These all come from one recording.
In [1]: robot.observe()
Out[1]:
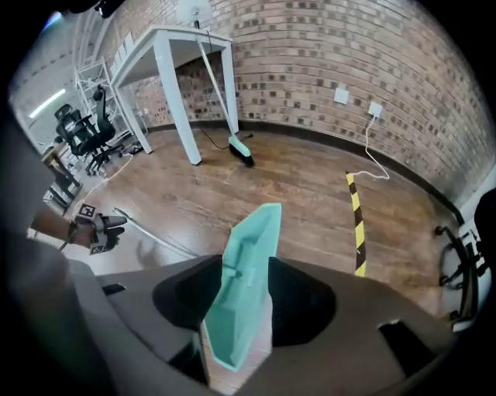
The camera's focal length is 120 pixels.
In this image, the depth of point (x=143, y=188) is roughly 569 mm.
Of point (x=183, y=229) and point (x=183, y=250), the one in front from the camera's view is point (x=183, y=250).
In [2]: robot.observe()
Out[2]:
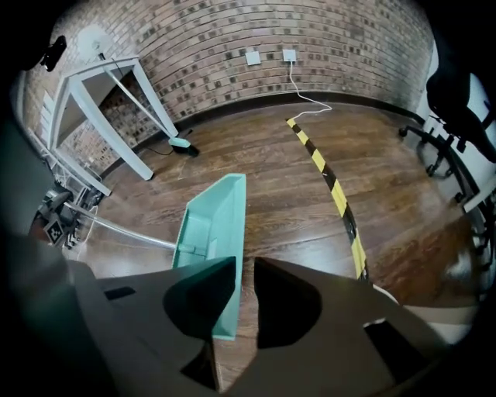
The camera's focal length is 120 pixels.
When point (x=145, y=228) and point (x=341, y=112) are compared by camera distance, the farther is point (x=341, y=112).
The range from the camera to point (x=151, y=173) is 574 mm.
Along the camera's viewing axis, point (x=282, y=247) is 270 mm out.
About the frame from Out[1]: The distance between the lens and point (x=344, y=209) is 394 mm.
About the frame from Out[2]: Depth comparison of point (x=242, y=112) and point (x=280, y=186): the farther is point (x=242, y=112).
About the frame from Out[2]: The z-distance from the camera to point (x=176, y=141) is 546 mm.
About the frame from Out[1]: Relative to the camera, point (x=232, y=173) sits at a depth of 572 mm.
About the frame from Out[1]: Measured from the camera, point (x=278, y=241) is 349 mm away.
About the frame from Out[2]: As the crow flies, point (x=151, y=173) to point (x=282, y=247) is 766 mm.
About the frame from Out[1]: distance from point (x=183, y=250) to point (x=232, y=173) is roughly 404 mm
